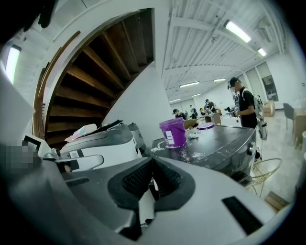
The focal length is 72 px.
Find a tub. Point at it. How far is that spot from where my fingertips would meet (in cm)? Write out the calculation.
Where the fingertips would meet: pixel (148, 154), depth ≈ 10.7 cm
Tub: pixel (172, 133), depth ≈ 40.0 cm
Ahead = object depth - fingertip depth = 40.0 - 10.7 = 29.3 cm
Right of the fingertips ≈ 12.1 cm
Down from the fingertips ≈ 1.7 cm
Distance = √(ahead² + right² + down²) = √(29.3² + 12.1² + 1.7²) = 31.7 cm
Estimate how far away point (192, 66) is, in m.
2.110
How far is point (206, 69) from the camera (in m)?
2.268
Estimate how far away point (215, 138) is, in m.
0.320
